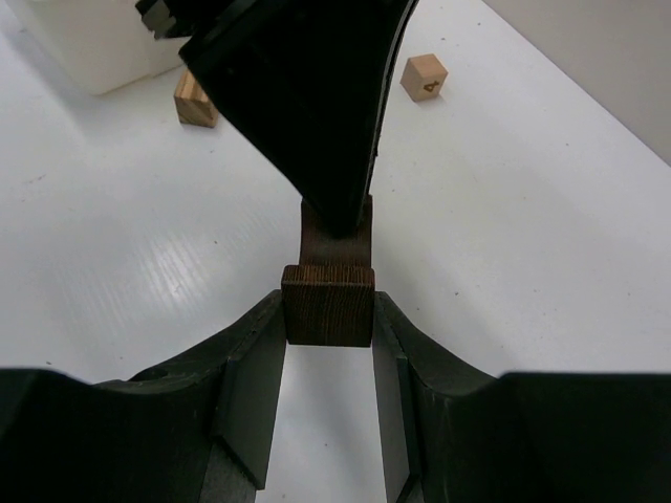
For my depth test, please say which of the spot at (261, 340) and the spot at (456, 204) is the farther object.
The spot at (456, 204)
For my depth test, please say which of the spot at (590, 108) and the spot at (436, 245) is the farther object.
The spot at (590, 108)
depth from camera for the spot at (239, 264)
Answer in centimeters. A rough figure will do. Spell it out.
Thirty centimetres
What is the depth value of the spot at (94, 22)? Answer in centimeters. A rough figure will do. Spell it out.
Thirty centimetres
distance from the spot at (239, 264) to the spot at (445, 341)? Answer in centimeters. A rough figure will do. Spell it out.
Sixteen centimetres
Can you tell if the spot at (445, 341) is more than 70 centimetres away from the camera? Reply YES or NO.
NO
